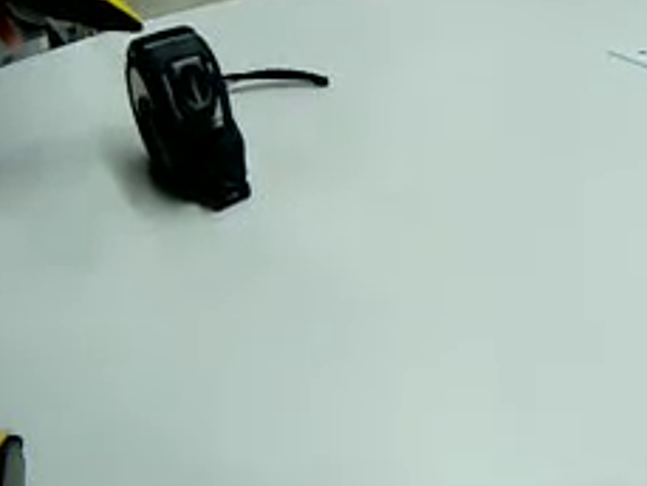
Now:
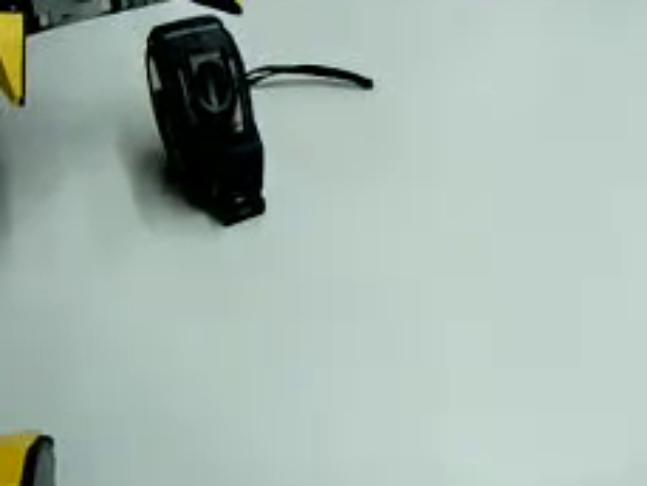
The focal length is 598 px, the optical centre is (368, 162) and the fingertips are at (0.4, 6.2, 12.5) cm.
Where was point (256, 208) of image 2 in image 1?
[243, 193]
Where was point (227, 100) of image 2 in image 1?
[209, 97]
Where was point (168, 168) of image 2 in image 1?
[153, 168]
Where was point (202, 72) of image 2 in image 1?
[184, 74]
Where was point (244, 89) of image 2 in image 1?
[221, 87]
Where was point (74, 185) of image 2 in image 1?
[64, 194]
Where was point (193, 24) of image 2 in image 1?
[169, 34]
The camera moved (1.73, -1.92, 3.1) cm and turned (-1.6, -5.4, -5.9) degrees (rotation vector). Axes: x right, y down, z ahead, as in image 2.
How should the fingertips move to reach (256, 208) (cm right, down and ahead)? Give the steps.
In image 1: (243, 193)
Lens distortion: small
Without the rotation = (243, 193) rotated by (1.6, 5.4, 5.9) degrees = (299, 166)
Parallax in x = 299 - 256 = 43 px
Pixels from centre = 299 - 368 = -69 px
Depth = (focal length * move right - pixels from centre * move ahead) / parallax = (598 * 1.73 - (-69) * 3.1) / 43 = (1034.54 - (-213.9)) / 43 = 1248.44 / 43 = 29.0 cm
Right of the camera = (x - centre x) * depth / focal length = (256 - 368) * 29.0 / 598 = -5.4 cm
Down from the camera = (y - centre y) * depth / focal length = (208 - 162) * 29.0 / 598 = 2.2 cm
From the fingertips = (right, down, depth) - fingertips = (-5.4, 2.2, 29.0) - (0.4, 6.2, 12.5) = (-5.8, -4.0, 16.5) cm
Would the fingertips close on that exact spot? no
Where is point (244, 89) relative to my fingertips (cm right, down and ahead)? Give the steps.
In image 1: (221, 87)
Lens distortion: small
Without the rotation = (221, 87) rotated by (1.6, 5.4, 5.9) degrees = (288, 60)
Parallax in x = 288 - 244 = 44 px
Pixels from centre = 288 - 368 = -80 px
Depth = (focal length * move right - pixels from centre * move ahead) / parallax = (598 * 1.73 - (-80) * 3.1) / 44 = (1034.54 - (-248)) / 44 = 1282.54 / 44 = 29.1 cm
Right of the camera ≈ -6.2 cm
Down from the camera ≈ -3.6 cm
From the fingertips = (right, down, depth) - fingertips = (-6.2, -3.6, 29.1) - (0.4, 6.2, 12.5) = (-6.6, -9.8, 16.6) cm
Would the fingertips close on that exact spot? no
